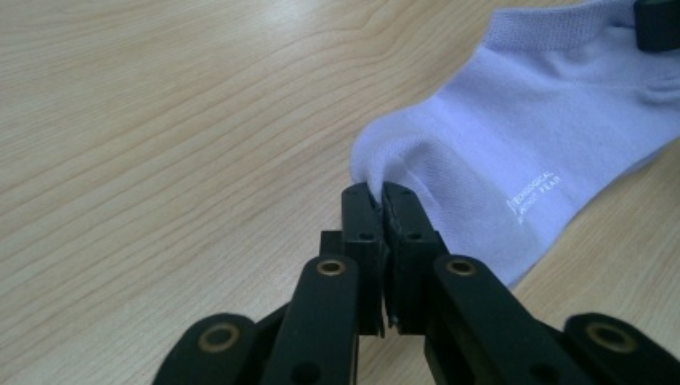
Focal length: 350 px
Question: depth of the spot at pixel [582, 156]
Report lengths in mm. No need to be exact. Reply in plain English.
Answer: Its depth is about 167 millimetres.

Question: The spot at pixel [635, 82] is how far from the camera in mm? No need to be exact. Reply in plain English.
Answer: 164 millimetres from the camera.

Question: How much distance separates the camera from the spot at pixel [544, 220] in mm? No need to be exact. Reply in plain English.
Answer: 158 millimetres, roughly.

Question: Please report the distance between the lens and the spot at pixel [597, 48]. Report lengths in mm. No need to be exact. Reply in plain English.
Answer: It's 161 millimetres away.

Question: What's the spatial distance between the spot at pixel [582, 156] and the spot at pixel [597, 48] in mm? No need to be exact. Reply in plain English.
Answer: I get 50 millimetres.

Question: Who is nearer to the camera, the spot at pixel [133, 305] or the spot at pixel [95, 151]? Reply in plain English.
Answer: The spot at pixel [133, 305] is nearer the lens.

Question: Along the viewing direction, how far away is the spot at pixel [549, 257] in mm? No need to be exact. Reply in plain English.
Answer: Somewhere near 154 millimetres.

